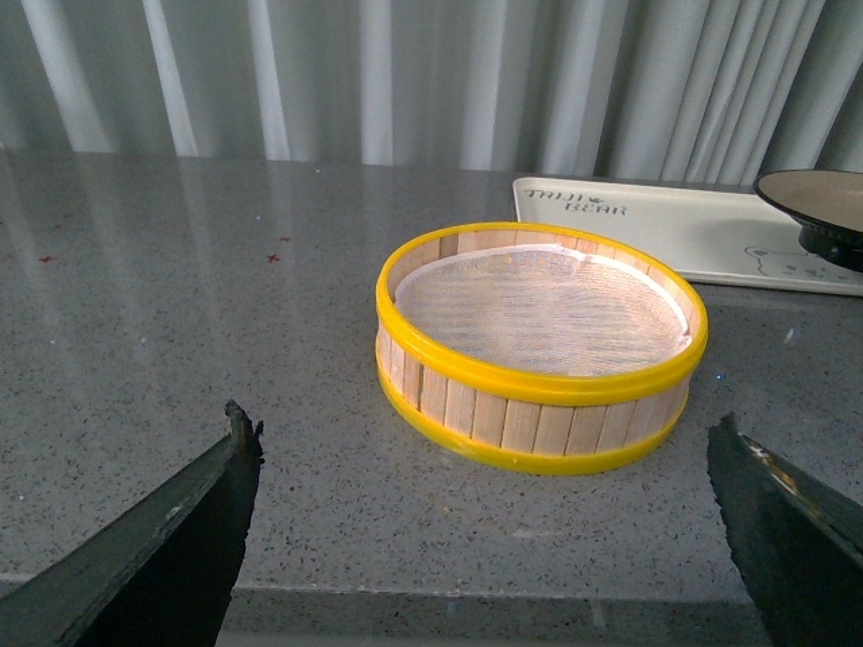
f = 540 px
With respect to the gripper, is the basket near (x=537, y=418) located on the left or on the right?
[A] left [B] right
[B] right
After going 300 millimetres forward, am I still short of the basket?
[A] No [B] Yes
[A] No
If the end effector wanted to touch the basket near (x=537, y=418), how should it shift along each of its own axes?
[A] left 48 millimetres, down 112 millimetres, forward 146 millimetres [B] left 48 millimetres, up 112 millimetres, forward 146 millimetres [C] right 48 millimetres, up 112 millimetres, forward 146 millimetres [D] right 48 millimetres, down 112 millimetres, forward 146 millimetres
[D] right 48 millimetres, down 112 millimetres, forward 146 millimetres
